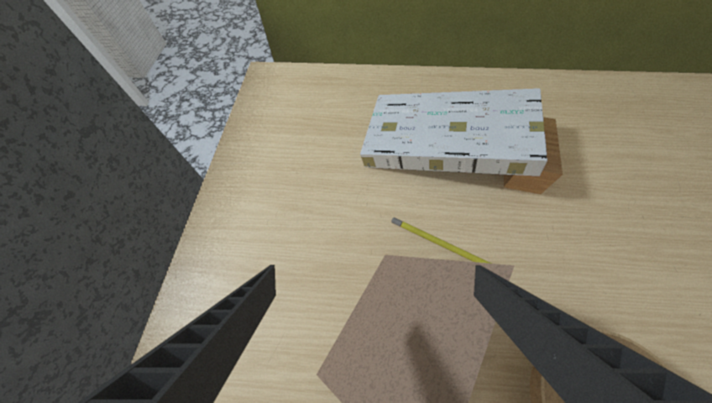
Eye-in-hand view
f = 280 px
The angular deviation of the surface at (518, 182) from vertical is 0 deg.
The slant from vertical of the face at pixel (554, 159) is 90 deg.
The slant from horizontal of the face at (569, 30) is 90 deg.
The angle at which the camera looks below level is 61 deg.
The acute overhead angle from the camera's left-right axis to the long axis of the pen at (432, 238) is 29 deg.
